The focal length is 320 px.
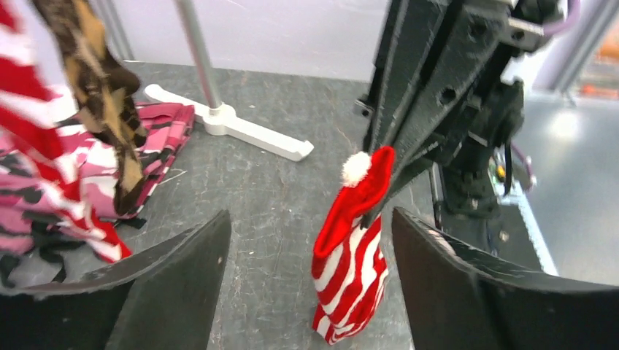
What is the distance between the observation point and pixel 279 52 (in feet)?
2.36

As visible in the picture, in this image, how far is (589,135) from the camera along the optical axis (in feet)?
1.83

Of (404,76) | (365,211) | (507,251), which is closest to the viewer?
(365,211)

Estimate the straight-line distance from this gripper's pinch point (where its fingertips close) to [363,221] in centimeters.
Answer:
3.8

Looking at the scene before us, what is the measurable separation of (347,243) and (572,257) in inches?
14.52

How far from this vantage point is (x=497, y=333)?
0.206ft

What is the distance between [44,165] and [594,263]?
538 mm

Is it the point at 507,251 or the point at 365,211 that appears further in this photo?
the point at 507,251

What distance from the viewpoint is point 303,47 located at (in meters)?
0.70

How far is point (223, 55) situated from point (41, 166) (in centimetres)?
63.6

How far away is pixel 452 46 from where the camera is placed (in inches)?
6.14

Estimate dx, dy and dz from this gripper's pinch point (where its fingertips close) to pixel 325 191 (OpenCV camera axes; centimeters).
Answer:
(1.7, 0.3, 30.8)

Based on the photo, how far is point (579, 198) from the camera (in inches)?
17.70

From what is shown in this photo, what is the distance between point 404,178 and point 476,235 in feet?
0.87

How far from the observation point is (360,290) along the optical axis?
0.20 m

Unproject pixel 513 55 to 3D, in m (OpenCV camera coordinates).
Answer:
(0.111, -0.068, 0.174)

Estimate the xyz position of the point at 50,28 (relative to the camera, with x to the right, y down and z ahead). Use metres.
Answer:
(-0.212, -0.118, 0.250)

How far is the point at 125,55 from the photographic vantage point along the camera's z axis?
0.78 meters

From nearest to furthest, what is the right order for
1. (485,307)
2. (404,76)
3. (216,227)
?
1. (485,307)
2. (216,227)
3. (404,76)

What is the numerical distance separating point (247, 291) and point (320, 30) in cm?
55.6

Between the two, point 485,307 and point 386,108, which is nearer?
point 485,307

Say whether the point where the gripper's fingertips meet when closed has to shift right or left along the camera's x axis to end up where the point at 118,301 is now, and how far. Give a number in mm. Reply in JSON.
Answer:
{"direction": "left", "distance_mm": 37}

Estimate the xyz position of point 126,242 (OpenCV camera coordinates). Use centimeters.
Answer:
(-23.3, 8.2, 38.8)

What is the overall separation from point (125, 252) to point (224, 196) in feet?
0.69

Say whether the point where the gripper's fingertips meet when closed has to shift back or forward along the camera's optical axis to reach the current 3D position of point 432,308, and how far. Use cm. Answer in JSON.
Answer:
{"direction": "back", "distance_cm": 5.3}

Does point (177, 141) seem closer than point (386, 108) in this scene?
No

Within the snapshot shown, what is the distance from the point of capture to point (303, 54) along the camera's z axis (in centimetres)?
71.3
